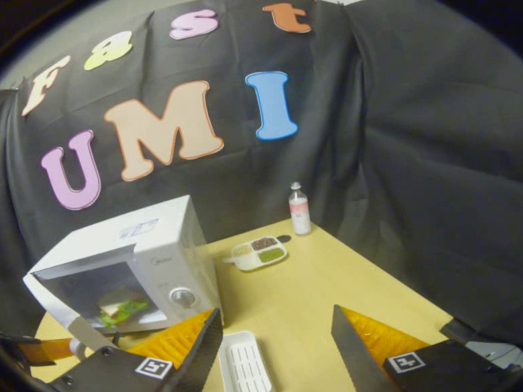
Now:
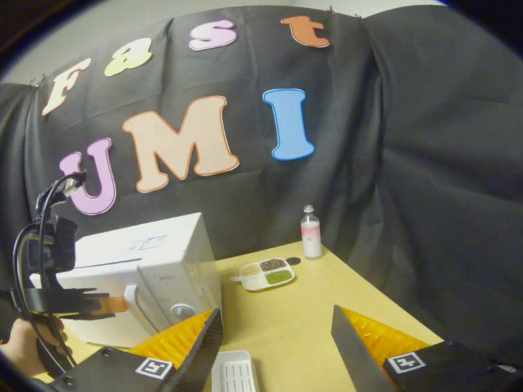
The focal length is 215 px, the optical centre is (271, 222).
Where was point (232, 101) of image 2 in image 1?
[215, 85]
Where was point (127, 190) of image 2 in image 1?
[112, 180]
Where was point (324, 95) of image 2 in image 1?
[306, 77]
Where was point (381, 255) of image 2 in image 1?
[368, 230]
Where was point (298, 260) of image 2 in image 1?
[288, 238]
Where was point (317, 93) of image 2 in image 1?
[300, 75]
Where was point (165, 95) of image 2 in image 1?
[146, 83]
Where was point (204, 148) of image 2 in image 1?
[188, 131]
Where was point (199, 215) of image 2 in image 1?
[187, 197]
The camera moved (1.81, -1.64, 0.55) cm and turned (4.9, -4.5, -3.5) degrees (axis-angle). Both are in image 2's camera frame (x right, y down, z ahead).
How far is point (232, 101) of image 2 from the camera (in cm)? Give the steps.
Match in image 1: (215, 85)
Lens distortion: too large to triangulate
Depth ≈ 59.1 cm
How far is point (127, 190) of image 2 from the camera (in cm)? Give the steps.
Match in image 1: (112, 180)
Lens distortion: too large to triangulate
Depth ≈ 60.7 cm
